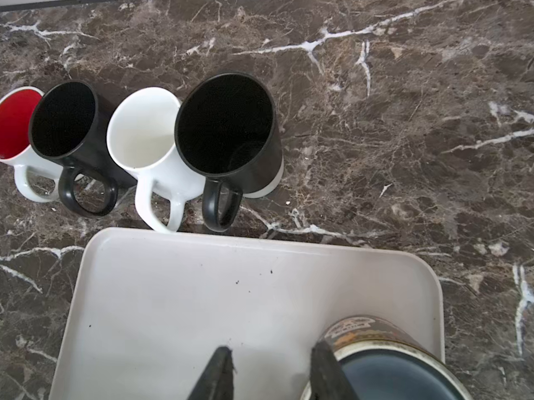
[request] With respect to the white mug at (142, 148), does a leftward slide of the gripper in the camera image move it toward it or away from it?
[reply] toward it
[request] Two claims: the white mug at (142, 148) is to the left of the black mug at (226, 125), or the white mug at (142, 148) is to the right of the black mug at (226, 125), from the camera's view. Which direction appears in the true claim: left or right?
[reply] left
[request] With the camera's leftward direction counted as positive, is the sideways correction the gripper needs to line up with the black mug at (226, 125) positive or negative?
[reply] positive
